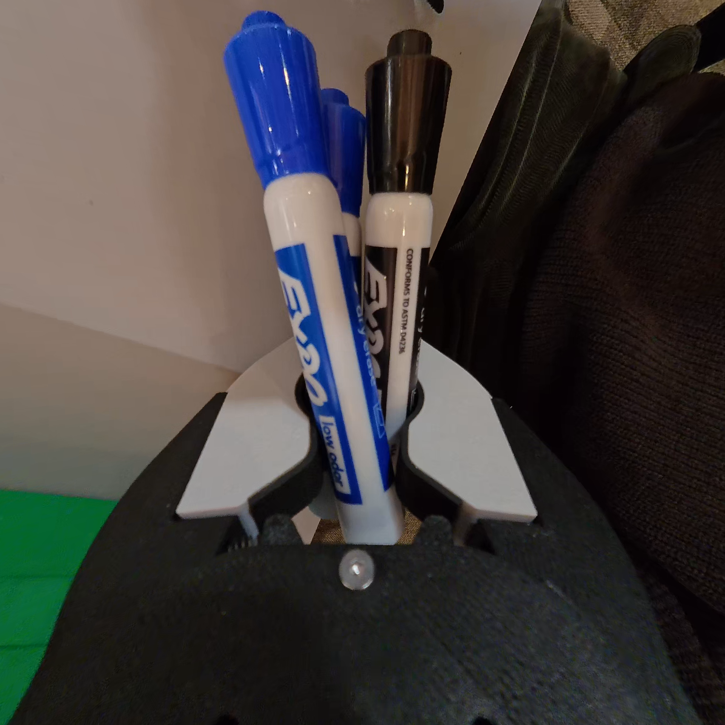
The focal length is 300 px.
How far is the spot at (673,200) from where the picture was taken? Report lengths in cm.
About 20.8 centimeters.
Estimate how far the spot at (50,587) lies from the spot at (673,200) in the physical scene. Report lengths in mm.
About 393 millimeters, straight-line.
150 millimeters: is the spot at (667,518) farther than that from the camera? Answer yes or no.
Yes.
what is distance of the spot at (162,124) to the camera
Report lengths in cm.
It's about 12.8 centimeters away.
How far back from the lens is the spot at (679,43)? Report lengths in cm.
It's roughly 25.2 centimeters from the lens.
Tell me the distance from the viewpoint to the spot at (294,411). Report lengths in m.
Close to 0.088 meters.
